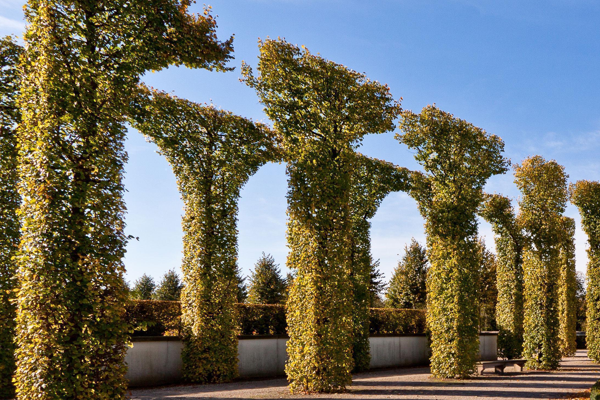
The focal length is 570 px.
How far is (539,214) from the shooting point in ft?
74.2

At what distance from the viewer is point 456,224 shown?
747 inches

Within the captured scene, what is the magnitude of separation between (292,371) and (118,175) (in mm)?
6814

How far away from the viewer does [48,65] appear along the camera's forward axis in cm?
1235

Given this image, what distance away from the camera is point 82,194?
12.2 m

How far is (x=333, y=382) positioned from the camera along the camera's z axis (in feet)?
49.8

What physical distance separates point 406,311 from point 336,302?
1260cm

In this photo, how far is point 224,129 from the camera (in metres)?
18.7

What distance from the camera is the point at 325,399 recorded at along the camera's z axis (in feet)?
46.6

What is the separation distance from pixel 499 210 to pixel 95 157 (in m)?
16.9

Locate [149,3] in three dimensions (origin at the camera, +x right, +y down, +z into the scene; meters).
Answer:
(-3.31, -4.36, 13.09)

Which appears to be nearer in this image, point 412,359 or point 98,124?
point 98,124

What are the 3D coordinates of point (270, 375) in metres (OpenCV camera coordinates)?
(-1.02, 6.37, 21.20)

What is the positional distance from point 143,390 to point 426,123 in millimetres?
12128

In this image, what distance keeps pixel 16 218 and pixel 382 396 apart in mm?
10752

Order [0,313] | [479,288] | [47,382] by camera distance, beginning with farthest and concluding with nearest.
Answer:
[479,288]
[0,313]
[47,382]

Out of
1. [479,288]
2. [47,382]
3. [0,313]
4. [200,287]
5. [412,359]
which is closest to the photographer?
[47,382]

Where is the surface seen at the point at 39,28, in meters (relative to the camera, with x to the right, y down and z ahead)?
(-5.37, -3.57, 12.54)

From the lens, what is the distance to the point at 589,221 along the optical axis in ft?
85.3

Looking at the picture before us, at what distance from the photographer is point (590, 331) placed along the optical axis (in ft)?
84.3

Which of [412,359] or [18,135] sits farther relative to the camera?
[412,359]

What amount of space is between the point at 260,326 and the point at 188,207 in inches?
241

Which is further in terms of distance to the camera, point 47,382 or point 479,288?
point 479,288
